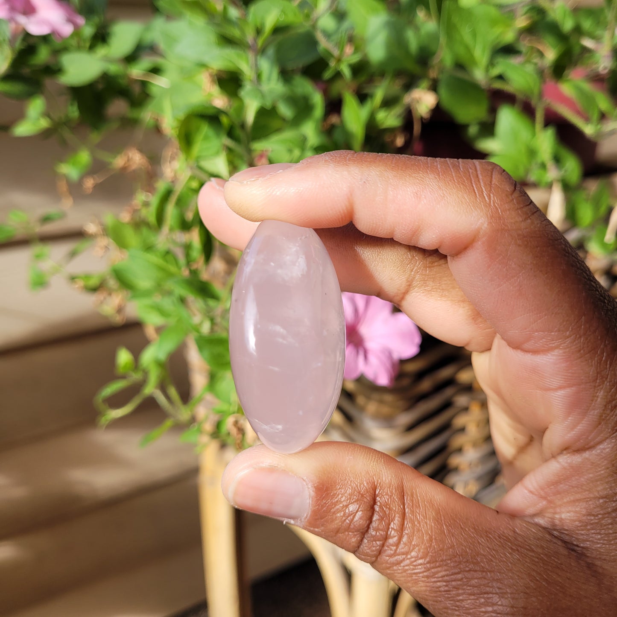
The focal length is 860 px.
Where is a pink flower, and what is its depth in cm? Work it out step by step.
Pixel: (377, 339)
Edge pixels: (364, 296), (389, 385)
Apparent size = √((389 - 364)² + (385 - 296)²) = 92 px
True size ≈ 4.2 cm
Depth = focal length · true size / apparent size = 860 · 4.2 / 92 = 39.3 cm
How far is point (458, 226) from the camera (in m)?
0.315
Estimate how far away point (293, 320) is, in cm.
29.3
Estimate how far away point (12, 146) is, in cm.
48.5
